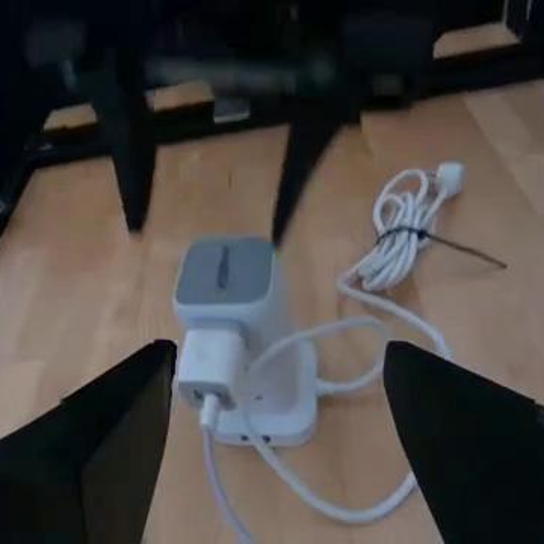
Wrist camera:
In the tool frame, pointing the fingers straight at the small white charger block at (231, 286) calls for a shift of 10 millimeters to the left and 44 millimeters down.
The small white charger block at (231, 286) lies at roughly 278 millimeters from the camera.
